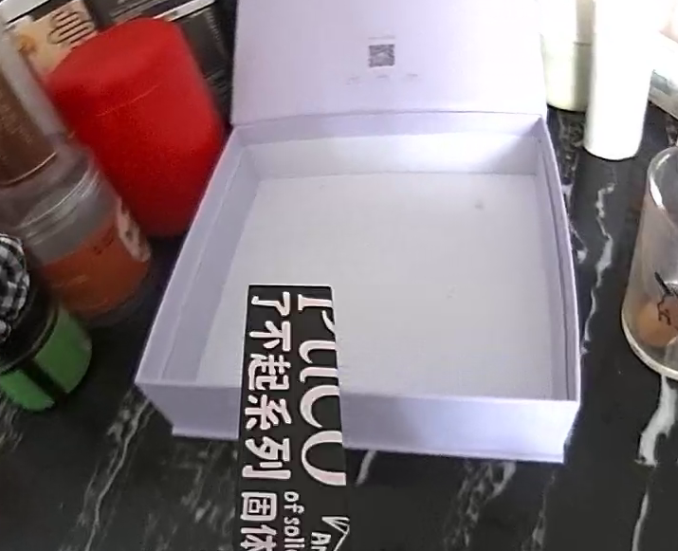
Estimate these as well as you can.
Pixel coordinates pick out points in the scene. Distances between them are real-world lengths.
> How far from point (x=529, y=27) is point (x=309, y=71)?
16.1 cm
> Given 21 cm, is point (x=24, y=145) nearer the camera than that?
No
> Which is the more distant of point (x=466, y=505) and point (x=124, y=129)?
Point (x=124, y=129)
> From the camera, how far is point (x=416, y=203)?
41.2 cm
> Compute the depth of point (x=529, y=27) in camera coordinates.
38.0 cm
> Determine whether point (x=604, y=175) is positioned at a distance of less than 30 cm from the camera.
No
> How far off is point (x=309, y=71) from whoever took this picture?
41.3 cm
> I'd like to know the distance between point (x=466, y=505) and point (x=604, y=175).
27.9 cm
